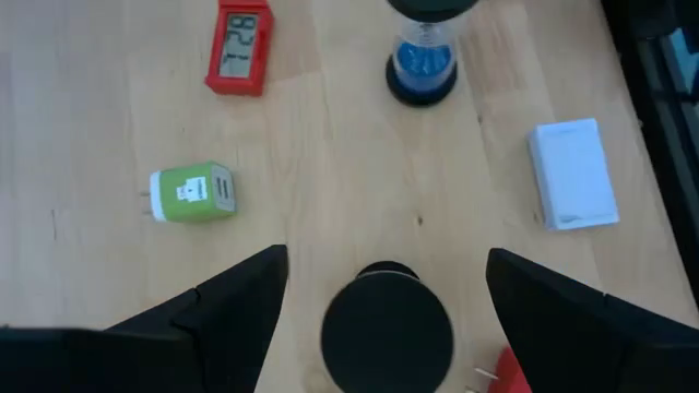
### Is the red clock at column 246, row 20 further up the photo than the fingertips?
yes

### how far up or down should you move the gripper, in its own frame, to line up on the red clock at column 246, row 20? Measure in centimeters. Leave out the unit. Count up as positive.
8.9

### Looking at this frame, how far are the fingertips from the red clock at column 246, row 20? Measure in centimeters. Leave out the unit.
20.8

